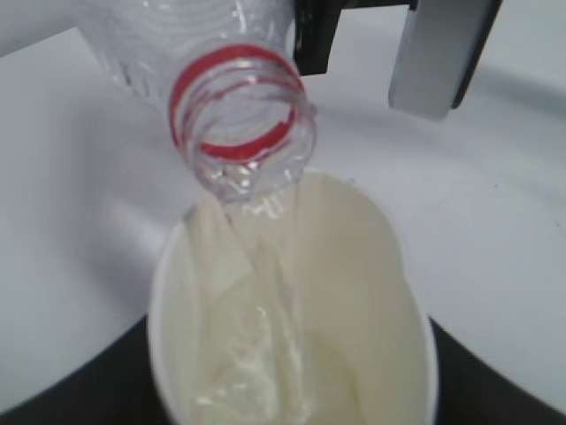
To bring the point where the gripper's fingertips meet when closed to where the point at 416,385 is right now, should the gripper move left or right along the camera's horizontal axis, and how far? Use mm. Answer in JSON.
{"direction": "right", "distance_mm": 26}

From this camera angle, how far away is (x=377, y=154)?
1.068ft

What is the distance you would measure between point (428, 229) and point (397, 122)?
4.34 inches

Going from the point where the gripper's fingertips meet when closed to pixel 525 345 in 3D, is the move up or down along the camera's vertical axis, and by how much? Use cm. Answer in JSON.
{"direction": "down", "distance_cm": 4.6}

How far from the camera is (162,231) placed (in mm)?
262

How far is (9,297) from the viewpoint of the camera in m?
0.225

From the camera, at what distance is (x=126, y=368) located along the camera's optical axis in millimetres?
80

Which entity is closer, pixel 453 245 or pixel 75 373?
pixel 75 373

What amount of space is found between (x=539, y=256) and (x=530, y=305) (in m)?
0.040

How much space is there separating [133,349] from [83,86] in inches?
12.36

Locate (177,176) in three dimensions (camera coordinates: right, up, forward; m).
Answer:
(-0.073, 0.015, 0.292)

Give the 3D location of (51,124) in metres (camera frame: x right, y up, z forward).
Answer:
(-0.167, 0.054, 0.314)

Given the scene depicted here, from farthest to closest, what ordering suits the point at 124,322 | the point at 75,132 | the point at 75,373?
1. the point at 75,132
2. the point at 124,322
3. the point at 75,373

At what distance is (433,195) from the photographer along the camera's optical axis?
12.00 inches

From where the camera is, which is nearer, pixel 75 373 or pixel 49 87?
pixel 75 373

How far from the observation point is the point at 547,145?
0.354 metres

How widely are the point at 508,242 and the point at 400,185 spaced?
77mm

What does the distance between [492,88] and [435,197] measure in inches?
6.54

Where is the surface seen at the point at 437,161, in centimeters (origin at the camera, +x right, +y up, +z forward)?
(11.5, 2.9, 32.9)

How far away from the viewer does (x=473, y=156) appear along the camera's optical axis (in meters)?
0.337

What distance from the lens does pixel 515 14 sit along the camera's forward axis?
51.5cm

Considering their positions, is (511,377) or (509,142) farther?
(509,142)

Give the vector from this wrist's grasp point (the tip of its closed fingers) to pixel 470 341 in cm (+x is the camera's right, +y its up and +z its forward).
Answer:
(9.7, -4.4, 11.5)

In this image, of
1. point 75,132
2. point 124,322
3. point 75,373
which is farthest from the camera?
point 75,132

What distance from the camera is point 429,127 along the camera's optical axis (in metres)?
0.355

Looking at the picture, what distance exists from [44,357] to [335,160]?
0.694 feet

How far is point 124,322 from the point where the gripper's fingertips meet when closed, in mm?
136
